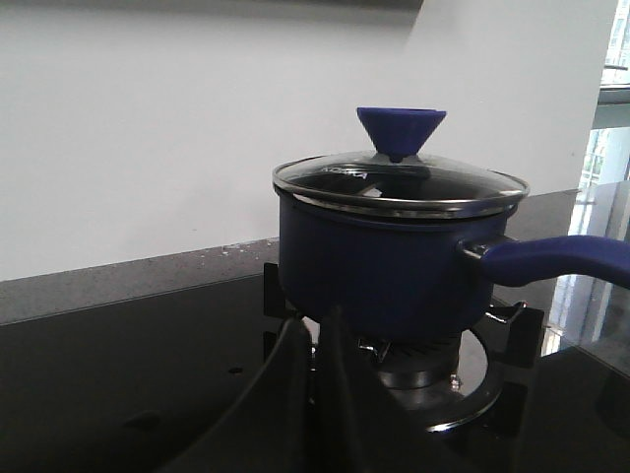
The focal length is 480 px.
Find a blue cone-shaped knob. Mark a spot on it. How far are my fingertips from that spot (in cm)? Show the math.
Where the fingertips would meet: at (313, 354), depth ~ 11.6 cm
Blue cone-shaped knob: at (399, 132), depth ~ 31.5 cm
Ahead = object depth - fingertip depth = 31.5 - 11.6 = 19.9 cm
Right of the fingertips ~ 5.5 cm
Down from the fingertips ~ -8.8 cm
Distance = sqrt(ahead**2 + right**2 + down**2) = sqrt(19.9**2 + 5.5**2 + (-8.8)**2) = 22.4 cm
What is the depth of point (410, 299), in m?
0.292
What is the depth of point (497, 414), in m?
0.341
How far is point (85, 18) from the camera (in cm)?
45.8
